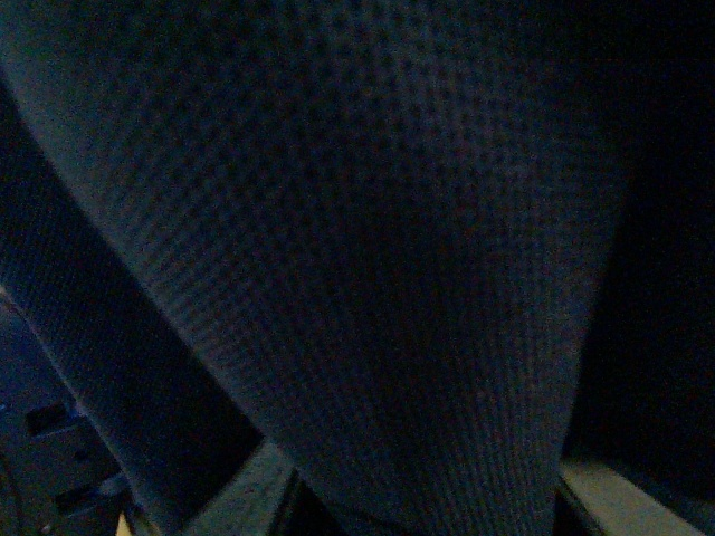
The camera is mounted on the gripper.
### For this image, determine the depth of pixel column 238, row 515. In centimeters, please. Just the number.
5.9

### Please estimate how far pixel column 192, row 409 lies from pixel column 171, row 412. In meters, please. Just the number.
0.005

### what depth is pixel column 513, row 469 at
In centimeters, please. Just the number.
6.3

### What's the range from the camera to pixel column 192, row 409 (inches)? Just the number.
3.4

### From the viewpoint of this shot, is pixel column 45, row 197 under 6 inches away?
yes

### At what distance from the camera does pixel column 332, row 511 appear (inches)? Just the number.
2.6

